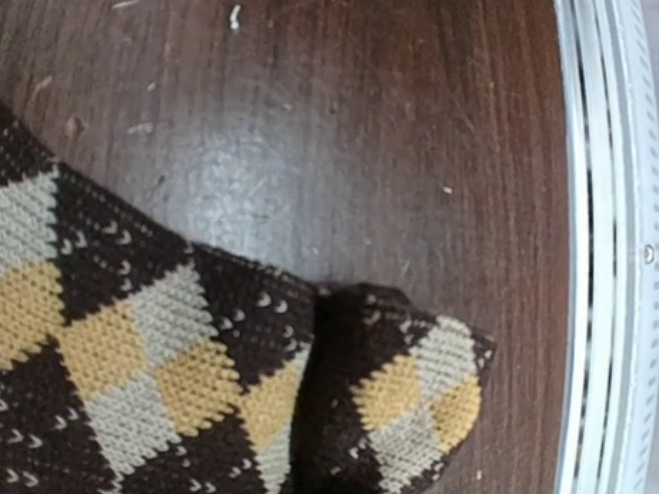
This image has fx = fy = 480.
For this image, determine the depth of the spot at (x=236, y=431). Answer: About 0.07 m.
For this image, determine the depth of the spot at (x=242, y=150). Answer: About 0.09 m.
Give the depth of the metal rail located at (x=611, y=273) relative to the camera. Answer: About 0.19 m.
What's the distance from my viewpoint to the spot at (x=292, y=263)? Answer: About 0.09 m.
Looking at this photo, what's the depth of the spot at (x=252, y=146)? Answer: About 0.09 m.
